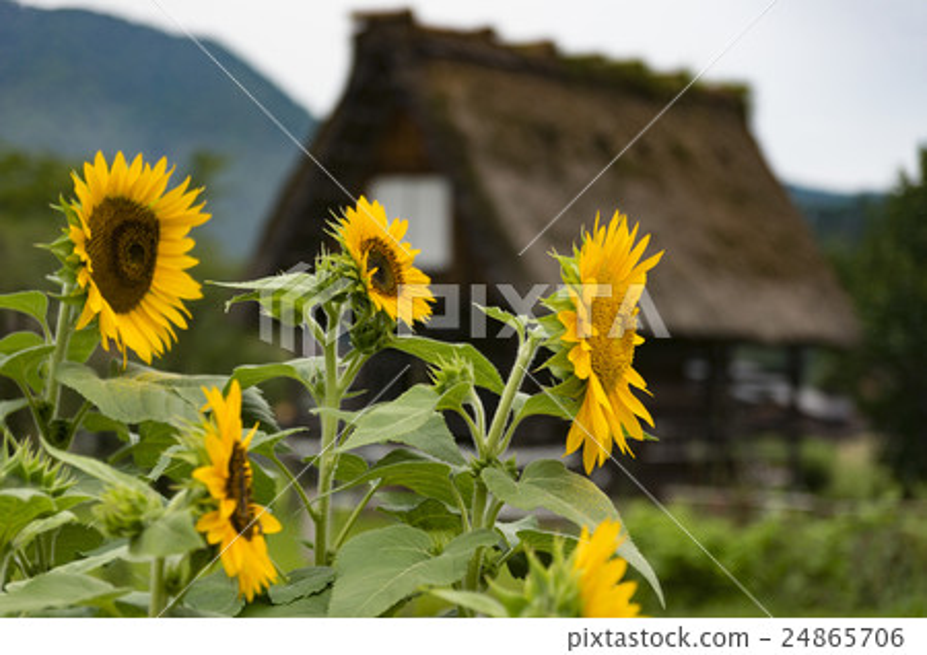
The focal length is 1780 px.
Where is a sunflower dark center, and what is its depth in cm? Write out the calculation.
Position in the image: (122, 252)
Opposite edges: (122, 198), (124, 312)
Size in pixels = sqrt((124 - 122)^2 + (312 - 198)^2) = 114 px
True size: about 9.3 cm
Depth = focal length * true size / size in pixels = 1780 * 9.3 / 114 = 145.2 cm
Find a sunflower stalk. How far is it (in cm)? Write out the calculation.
Position in the image: (328, 435)
Opposite edges: (322, 565), (330, 307)
Size in pixels = sqrt((330 - 322)^2 + (565 - 307)^2) = 258 px
True size: about 20.0 cm
Depth = focal length * true size / size in pixels = 1780 * 20.0 / 258 = 138.0 cm
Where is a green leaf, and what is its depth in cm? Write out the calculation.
Position in the image: (565, 503)
Opposite edges: (487, 468), (662, 592)
Size in pixels = sqrt((662 - 487)^2 + (592 - 468)^2) = 214 px
True size: about 15.0 cm
Depth = focal length * true size / size in pixels = 1780 * 15.0 / 214 = 124.8 cm
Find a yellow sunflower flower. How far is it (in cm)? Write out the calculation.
Position in the image: (606, 338)
Opposite edges: (600, 464), (616, 213)
Size in pixels = sqrt((616 - 600)^2 + (464 - 213)^2) = 252 px
True size: about 18.5 cm
Depth = focal length * true size / size in pixels = 1780 * 18.5 / 252 = 130.7 cm
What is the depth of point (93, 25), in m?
2.02
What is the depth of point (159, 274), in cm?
150.6
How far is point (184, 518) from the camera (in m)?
1.12
